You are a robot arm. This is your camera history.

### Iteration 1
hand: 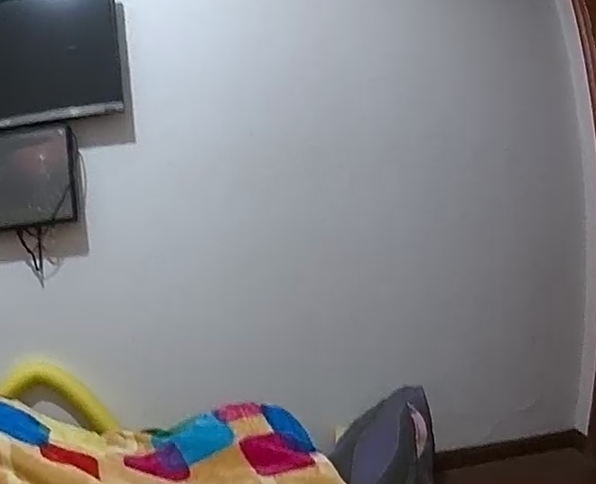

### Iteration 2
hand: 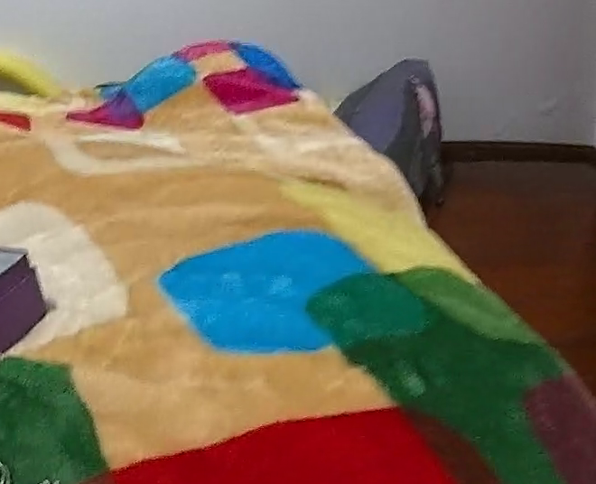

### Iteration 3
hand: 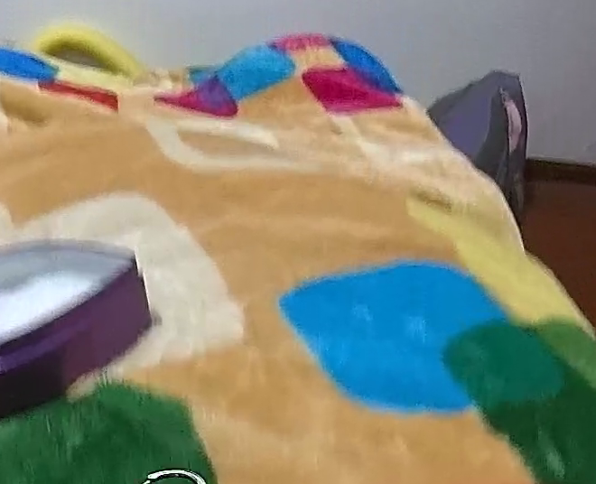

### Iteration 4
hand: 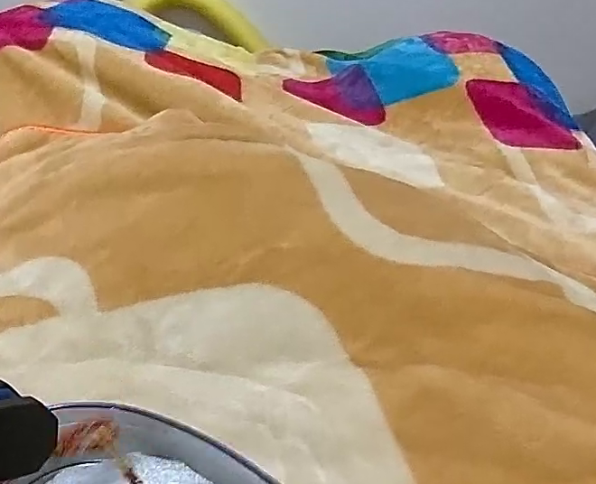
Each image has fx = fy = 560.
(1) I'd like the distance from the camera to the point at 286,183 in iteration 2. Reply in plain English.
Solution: I'd estimate 0.38 metres.
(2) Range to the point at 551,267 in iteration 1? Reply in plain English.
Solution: It's 2.02 metres away.
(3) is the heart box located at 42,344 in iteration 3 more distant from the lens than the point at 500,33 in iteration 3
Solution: No
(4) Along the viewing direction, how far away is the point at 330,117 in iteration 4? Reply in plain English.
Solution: Around 0.59 metres.
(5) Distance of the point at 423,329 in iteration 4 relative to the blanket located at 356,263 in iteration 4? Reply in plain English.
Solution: Close to 0.04 metres.
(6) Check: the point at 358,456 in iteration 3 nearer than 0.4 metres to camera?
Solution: Yes
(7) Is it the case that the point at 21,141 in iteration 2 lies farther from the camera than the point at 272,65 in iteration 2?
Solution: No
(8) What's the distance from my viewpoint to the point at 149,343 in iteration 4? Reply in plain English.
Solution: Around 0.21 metres.
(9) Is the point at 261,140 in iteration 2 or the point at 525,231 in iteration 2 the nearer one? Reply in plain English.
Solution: The point at 261,140 in iteration 2, I think.
